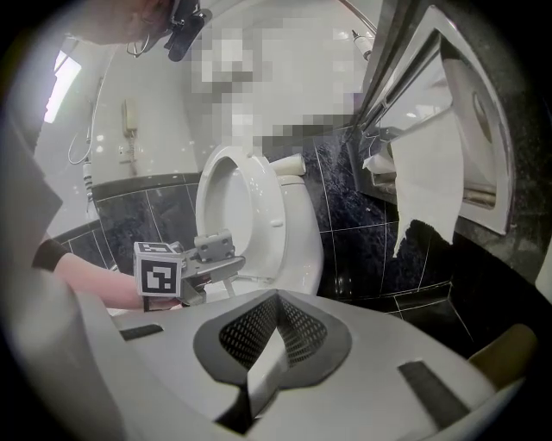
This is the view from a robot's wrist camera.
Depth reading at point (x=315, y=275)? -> 366 millimeters
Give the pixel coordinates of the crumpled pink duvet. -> no crumpled pink duvet in view
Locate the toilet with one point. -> (x=297, y=249)
